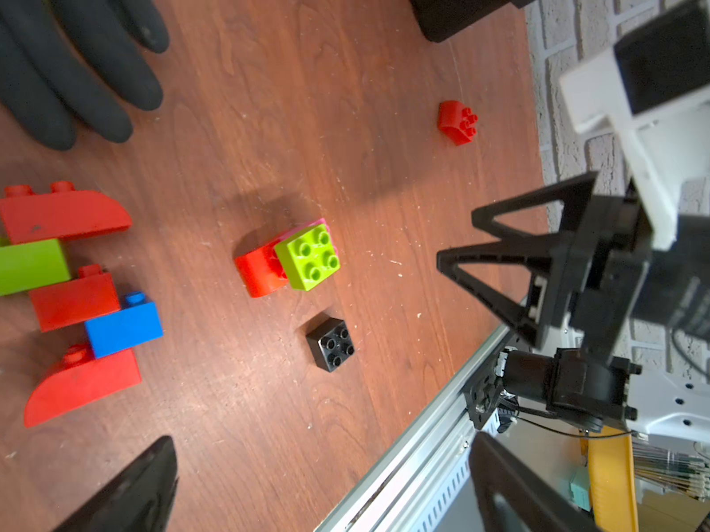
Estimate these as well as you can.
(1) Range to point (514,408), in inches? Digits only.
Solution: 19.2
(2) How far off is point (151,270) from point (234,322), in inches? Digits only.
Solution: 2.6
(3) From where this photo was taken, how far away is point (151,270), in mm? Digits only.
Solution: 179
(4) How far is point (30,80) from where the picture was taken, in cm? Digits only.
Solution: 12.9
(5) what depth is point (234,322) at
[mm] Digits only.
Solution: 215
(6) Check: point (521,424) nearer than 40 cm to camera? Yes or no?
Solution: No
